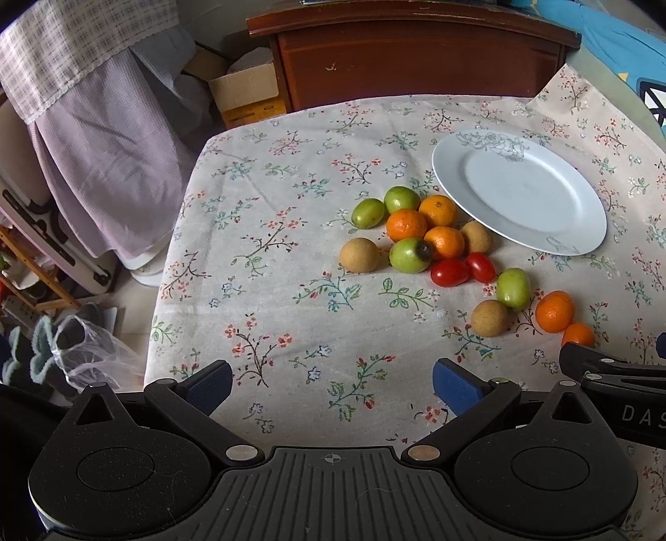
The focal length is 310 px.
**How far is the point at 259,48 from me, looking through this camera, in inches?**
21.7 inches

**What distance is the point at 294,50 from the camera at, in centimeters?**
32.2 centimeters

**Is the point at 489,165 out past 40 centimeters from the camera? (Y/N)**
N

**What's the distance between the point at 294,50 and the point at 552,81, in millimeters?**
391 millimeters

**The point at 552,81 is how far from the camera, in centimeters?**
30.9 centimeters

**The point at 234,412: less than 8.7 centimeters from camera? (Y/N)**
N

